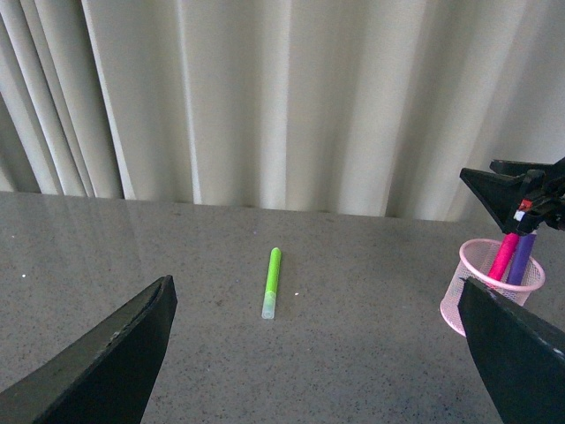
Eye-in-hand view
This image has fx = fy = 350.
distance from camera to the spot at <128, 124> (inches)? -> 23.5 in
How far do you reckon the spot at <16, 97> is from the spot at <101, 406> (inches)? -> 27.7 in
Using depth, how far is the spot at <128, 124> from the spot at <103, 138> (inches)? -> 2.6 in
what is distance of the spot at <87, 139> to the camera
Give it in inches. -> 23.9 in
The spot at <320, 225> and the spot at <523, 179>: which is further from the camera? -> the spot at <320, 225>
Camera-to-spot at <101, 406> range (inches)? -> 2.7 in
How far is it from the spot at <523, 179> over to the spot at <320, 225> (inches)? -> 14.0 in
